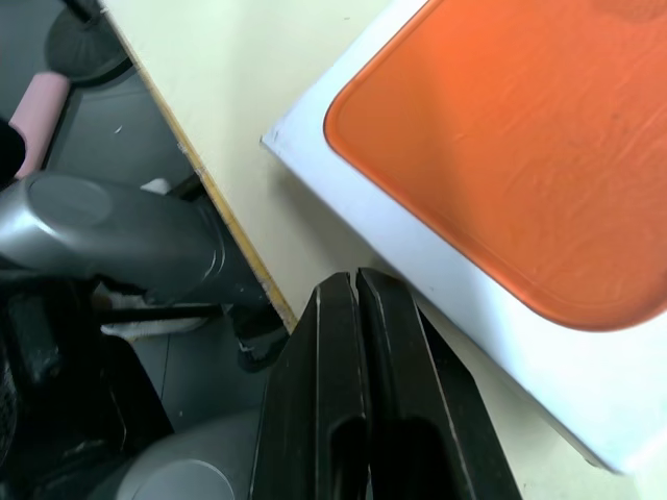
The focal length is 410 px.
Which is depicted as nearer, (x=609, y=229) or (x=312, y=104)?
(x=609, y=229)

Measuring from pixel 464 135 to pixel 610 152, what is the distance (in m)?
0.028

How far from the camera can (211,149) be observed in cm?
14.0

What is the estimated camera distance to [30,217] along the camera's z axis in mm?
287

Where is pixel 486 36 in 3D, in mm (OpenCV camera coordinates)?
(38, -51, 97)

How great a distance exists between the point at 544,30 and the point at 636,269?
0.191 feet

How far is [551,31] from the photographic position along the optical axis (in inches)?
3.64

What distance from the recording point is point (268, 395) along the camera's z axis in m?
0.060

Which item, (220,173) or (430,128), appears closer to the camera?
(430,128)

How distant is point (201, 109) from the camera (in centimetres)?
15.0

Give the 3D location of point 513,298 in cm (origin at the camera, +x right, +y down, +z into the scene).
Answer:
(3.4, 0.9, 7.5)

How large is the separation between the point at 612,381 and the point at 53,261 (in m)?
0.352

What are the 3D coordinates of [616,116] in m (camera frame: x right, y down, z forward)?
(0.058, -0.027, 0.081)

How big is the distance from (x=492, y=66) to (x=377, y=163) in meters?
0.035

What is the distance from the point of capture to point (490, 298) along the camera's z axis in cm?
7.6

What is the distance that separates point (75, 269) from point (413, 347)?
1.094 feet

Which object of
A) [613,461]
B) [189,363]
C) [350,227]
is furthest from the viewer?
[189,363]

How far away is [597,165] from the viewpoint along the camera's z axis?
0.260 feet

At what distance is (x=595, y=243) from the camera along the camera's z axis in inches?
2.93

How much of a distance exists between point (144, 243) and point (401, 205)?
1.031ft

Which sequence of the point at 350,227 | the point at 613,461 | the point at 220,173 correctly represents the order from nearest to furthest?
1. the point at 613,461
2. the point at 350,227
3. the point at 220,173

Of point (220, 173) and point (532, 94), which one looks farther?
point (220, 173)

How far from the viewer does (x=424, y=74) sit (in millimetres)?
98
